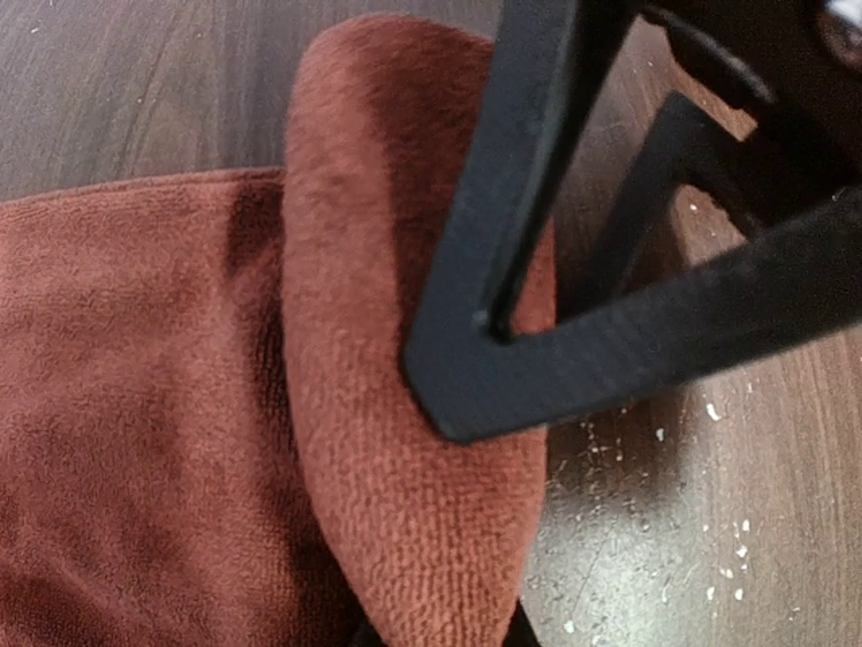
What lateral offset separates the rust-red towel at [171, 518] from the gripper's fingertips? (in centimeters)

7.0 centimeters left.

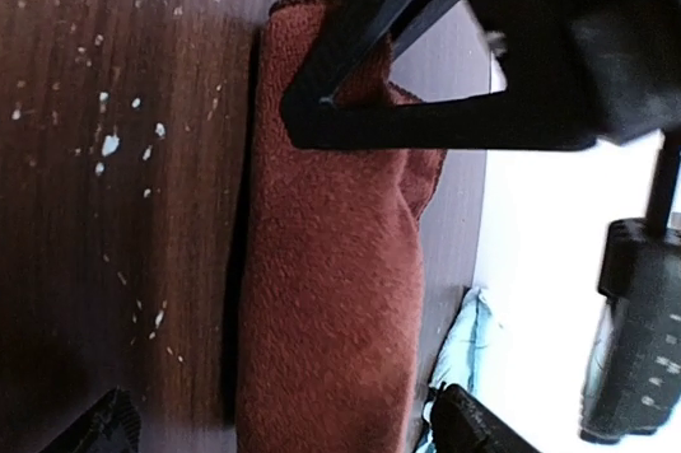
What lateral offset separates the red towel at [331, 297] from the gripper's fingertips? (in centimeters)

1.1 centimeters right.

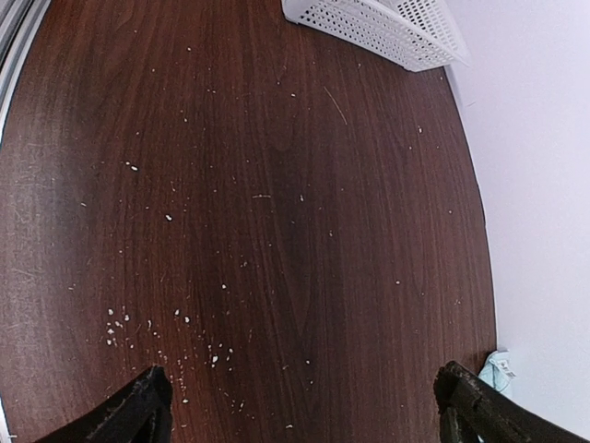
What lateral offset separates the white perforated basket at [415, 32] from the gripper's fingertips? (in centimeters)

15.4 centimeters right.

